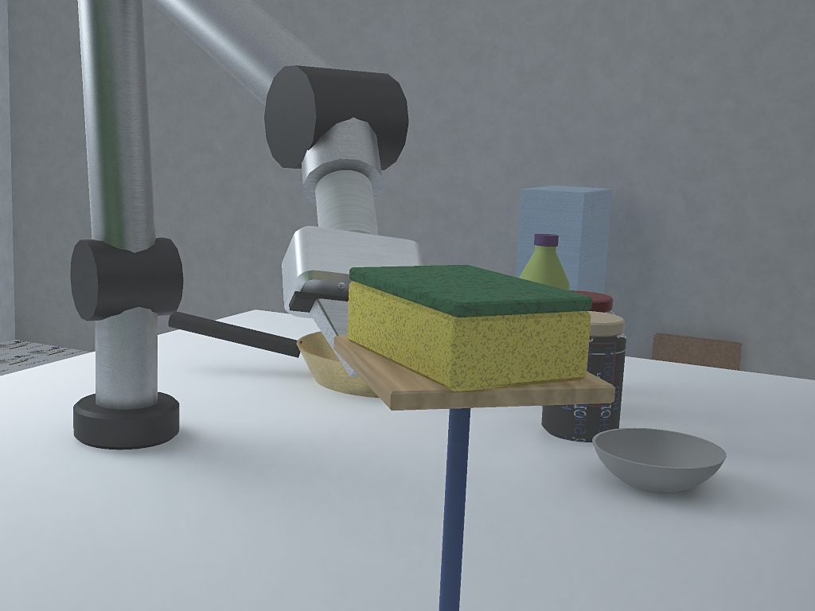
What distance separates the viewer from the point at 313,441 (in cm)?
100.5

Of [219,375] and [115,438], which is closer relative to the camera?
[115,438]

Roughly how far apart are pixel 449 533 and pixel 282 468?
1.567 ft

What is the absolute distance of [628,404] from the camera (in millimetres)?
1206

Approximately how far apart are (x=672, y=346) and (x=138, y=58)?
9.540 ft

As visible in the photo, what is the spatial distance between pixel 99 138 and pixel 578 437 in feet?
1.863

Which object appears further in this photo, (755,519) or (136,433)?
(136,433)

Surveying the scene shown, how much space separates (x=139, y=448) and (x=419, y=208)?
305.9 centimetres

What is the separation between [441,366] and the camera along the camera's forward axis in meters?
0.400

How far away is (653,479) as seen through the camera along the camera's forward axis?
0.875m

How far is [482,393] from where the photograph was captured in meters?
0.402

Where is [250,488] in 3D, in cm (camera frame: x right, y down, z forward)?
(-13.8, 16.0, 86.7)

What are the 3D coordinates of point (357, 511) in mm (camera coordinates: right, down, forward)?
(-42, 172, 825)

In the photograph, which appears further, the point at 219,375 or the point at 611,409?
the point at 219,375

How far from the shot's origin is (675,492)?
0.899 metres

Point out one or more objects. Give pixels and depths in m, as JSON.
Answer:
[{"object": "bowl", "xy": [658, 454], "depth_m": 0.969}]

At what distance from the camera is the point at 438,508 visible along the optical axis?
838mm

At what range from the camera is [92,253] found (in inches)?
36.36
